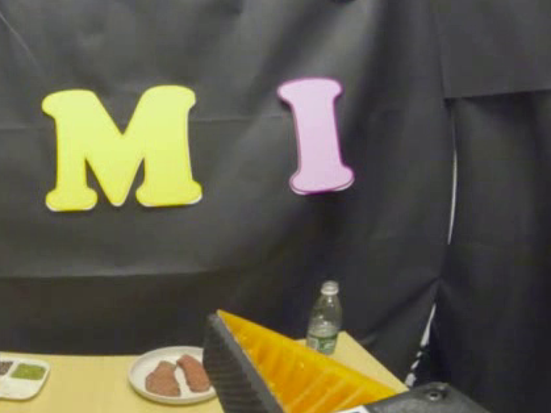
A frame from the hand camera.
From the lens, pixel (291, 288) is about 108.3cm away.
Pixel (116, 101) has a depth from the camera of 90.5cm.
The camera's distance to pixel (261, 109) is greater than its distance to pixel (382, 372) by 21.8cm.
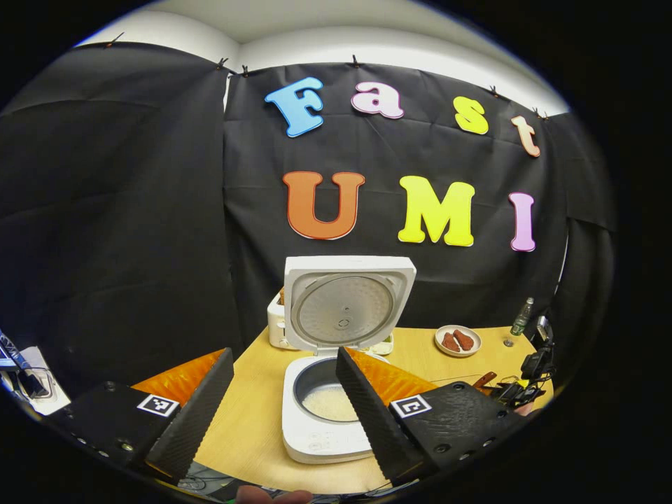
From the lens, pixel (203, 351) is about 70.6cm away.
Pixel (243, 169) has a depth from the camera of 81.3cm.
The camera's distance to pixel (304, 372) is greater than its distance to pixel (393, 407) by 28.9cm.
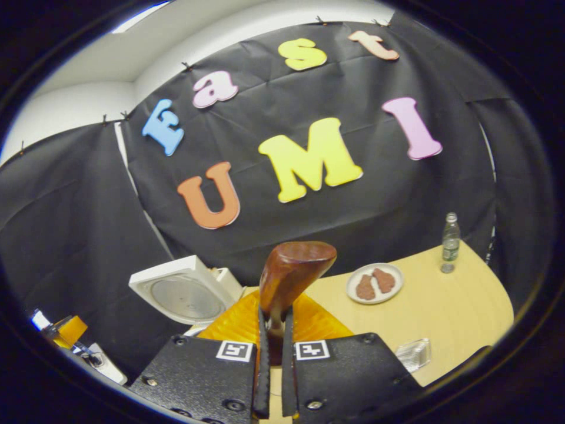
From the lens, pixel (120, 274) is about 76.0cm away.
Pixel (112, 208) has a depth from the camera of 73.5cm.
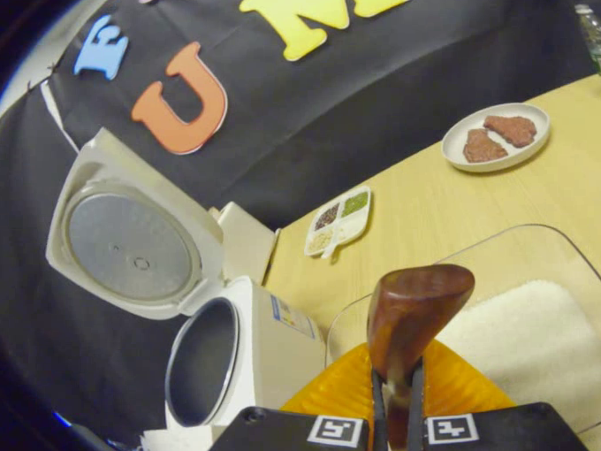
From the lens, pixel (315, 116) is about 65.3cm away.
Pixel (203, 121) has a depth from the camera of 72.2cm.
